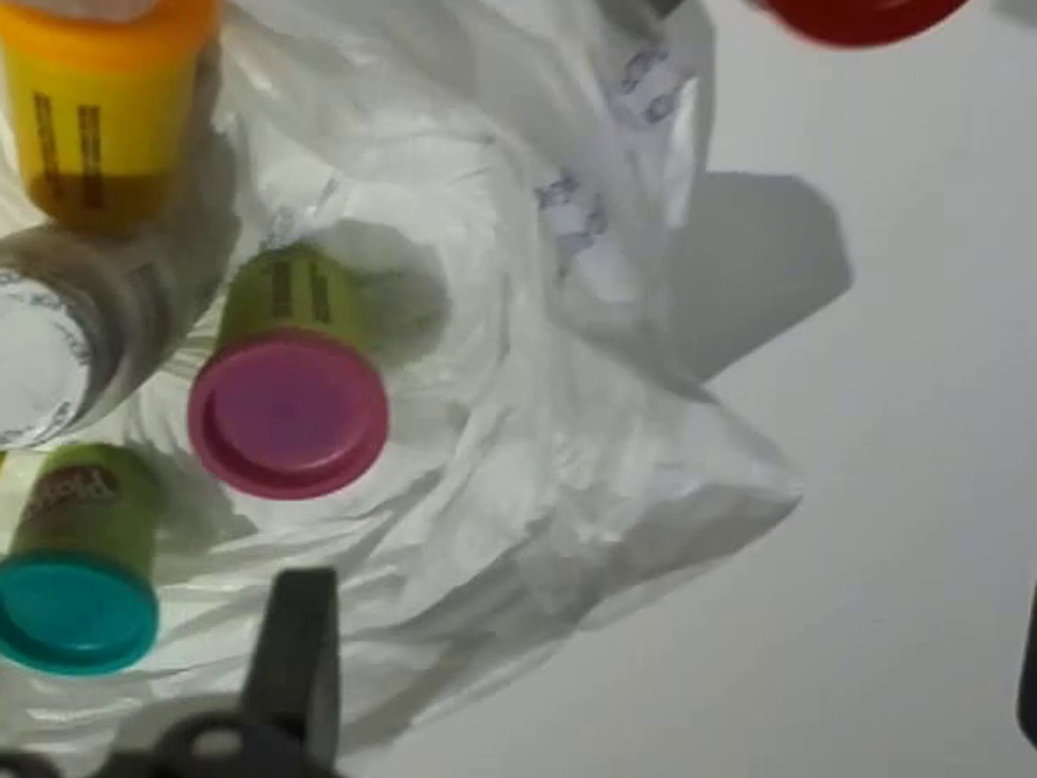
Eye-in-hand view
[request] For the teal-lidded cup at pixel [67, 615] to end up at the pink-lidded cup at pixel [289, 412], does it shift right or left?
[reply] right
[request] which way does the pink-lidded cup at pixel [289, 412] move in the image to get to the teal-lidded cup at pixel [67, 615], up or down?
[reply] down
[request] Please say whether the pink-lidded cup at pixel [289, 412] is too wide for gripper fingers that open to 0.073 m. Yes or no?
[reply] No
